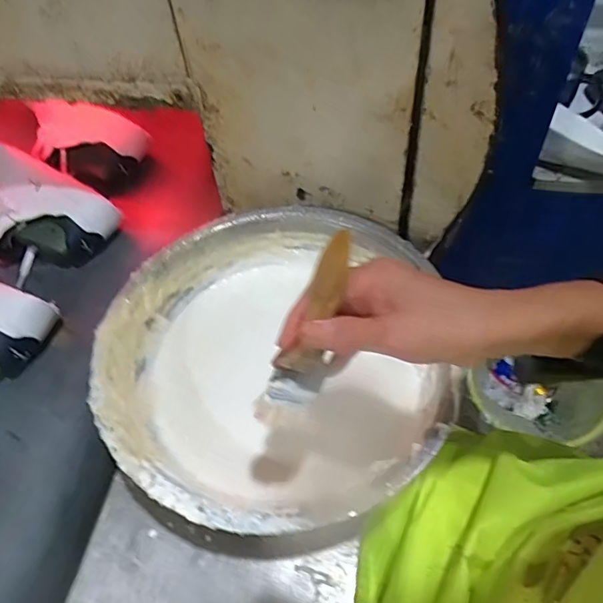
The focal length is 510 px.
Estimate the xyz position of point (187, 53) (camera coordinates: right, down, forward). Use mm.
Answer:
(-109, -237, 482)

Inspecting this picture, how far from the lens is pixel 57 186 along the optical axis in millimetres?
681

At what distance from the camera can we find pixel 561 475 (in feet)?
1.40

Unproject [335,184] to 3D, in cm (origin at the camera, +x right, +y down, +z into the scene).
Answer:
(3.9, -13.3, 57.2)

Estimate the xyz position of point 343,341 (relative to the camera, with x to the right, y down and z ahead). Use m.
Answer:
(0.026, 0.024, 0.305)

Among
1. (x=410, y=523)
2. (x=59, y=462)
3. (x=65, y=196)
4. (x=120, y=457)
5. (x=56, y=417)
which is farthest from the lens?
(x=65, y=196)

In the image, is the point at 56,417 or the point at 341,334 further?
the point at 56,417

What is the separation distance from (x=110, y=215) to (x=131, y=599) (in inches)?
18.44

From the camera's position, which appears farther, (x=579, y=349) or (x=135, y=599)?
(x=135, y=599)

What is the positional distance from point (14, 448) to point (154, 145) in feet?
1.58

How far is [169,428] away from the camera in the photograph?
1.576ft

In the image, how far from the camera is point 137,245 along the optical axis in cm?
74.2

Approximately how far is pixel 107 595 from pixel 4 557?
12.7cm

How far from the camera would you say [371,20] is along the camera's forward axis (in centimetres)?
41.7

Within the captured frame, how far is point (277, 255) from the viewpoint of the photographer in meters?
0.58

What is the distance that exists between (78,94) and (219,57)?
171mm

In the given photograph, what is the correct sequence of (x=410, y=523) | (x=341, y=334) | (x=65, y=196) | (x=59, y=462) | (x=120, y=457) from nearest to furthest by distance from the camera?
(x=341, y=334) → (x=120, y=457) → (x=410, y=523) → (x=59, y=462) → (x=65, y=196)

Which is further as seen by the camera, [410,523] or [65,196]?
[65,196]

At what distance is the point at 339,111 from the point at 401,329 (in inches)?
11.38

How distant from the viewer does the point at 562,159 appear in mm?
725

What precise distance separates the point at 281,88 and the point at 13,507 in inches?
19.48

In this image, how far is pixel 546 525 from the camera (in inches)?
14.83

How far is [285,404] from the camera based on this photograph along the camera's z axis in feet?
1.13
